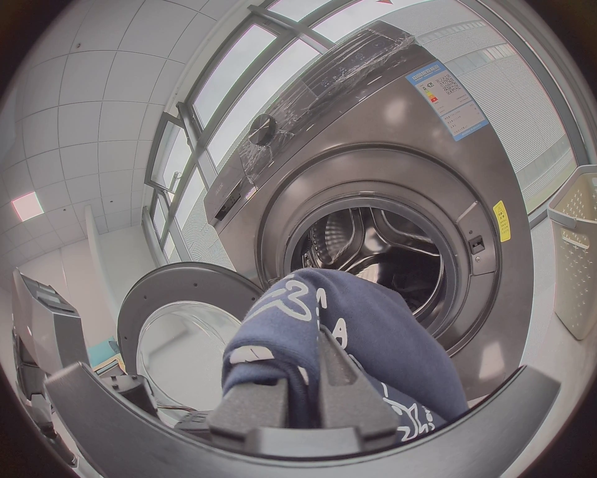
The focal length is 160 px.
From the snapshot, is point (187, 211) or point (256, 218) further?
point (187, 211)

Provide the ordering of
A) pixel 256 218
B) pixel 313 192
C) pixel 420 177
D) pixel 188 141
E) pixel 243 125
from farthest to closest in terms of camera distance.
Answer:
pixel 188 141
pixel 243 125
pixel 256 218
pixel 313 192
pixel 420 177

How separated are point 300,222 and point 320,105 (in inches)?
7.84

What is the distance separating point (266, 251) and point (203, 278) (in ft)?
0.496

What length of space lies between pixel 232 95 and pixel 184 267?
5.122ft

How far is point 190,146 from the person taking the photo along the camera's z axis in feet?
4.672

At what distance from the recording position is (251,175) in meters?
0.306

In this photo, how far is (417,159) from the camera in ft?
0.564

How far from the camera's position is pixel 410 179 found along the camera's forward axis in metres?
0.186

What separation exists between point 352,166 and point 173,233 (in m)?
3.058

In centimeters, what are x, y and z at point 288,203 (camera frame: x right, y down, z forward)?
(-2.0, -6.5, 29.6)

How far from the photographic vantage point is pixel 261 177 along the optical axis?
0.299m

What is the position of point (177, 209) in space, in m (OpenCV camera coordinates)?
(-1.898, -0.456, 2.128)

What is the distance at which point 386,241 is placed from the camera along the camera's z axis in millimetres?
473

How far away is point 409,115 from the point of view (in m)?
0.155

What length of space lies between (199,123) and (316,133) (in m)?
1.976

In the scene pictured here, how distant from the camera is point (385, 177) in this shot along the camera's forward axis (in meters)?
0.203

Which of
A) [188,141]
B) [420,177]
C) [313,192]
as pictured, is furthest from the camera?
[188,141]

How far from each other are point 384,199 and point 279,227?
199 millimetres

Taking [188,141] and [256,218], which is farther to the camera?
[188,141]

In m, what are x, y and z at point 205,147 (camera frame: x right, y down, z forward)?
(-1.028, -0.990, 1.471)

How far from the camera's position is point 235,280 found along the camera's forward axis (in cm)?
33.3

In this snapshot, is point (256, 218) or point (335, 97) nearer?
point (335, 97)
